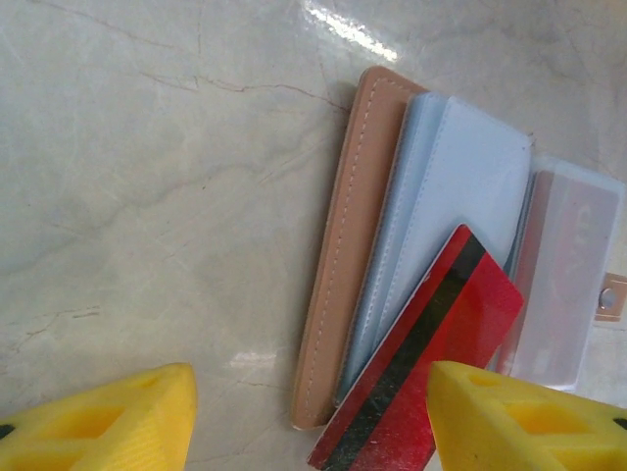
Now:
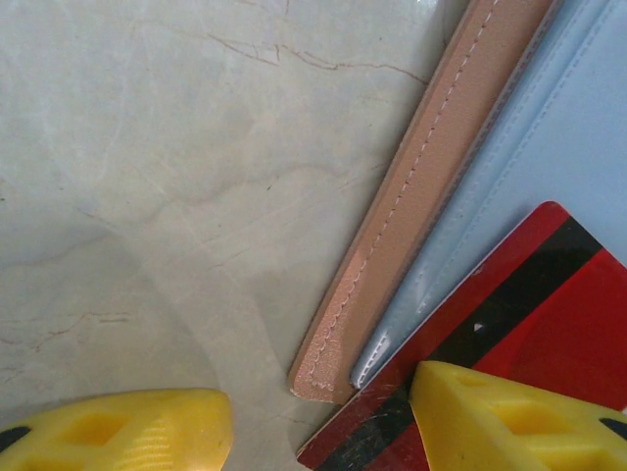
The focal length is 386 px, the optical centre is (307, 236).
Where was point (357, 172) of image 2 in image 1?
[271, 168]
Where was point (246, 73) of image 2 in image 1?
[173, 99]
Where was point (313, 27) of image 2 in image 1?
[221, 61]
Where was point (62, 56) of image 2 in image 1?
[20, 97]
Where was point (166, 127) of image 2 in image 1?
[113, 146]
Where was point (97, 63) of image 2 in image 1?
[51, 100]
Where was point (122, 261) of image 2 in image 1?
[88, 261]
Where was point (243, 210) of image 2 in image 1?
[185, 207]
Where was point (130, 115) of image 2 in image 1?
[83, 139]
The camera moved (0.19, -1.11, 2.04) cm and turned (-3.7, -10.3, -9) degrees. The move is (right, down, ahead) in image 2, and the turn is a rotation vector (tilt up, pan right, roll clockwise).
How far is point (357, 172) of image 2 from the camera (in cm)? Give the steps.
Match in image 1: (271, 168)
Lens distortion: small
Corrected for the turn = (271, 168) rotated by (3.7, 10.3, 9) degrees = (354, 142)
Shift in y = 142 - 172 = -30 px
Pixels from centre = 142 - 236 = -94 px
Depth = (focal length * move down - pixels from centre * move ahead) / shift = (386 * (-1.11) - (-94) * 2.04) / (-30) = (-428.46 - (-191.76)) / (-30) = -236.7 / (-30) = 7.9 cm
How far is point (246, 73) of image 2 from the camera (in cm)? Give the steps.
Match in image 1: (173, 99)
Lens distortion: small
Corrected for the turn = (173, 99) rotated by (3.7, 10.3, 9) degrees = (268, 63)
Shift in x = 268 - 246 = 22 px
Pixels from centre = 268 - 307 = -39 px
Depth = (focal length * move right - pixels from centre * move ahead) / shift = (386 * 0.19 - (-39) * 2.04) / 22 = (73.34 - (-79.56)) / 22 = 152.9 / 22 = 7.0 cm
